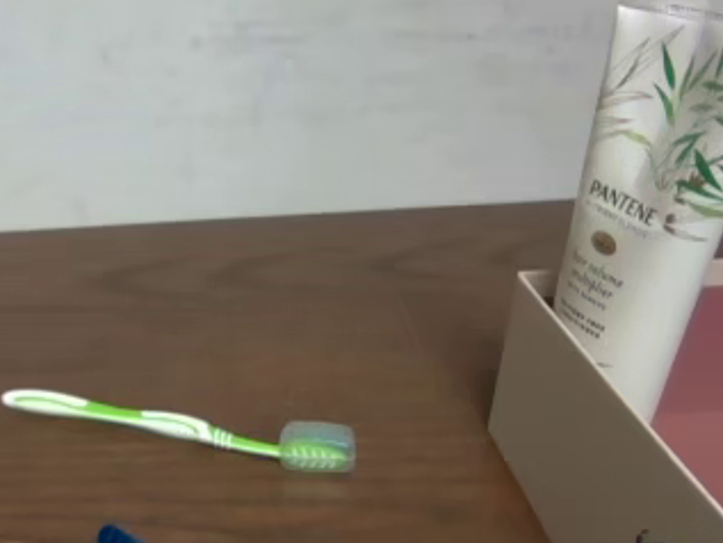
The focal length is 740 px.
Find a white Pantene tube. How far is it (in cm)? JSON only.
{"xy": [701, 51], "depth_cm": 25.4}
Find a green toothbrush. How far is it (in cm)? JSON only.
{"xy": [318, 446], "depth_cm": 35.5}
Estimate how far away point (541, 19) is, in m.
0.567
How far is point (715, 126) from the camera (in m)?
0.248
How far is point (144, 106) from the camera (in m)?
0.563
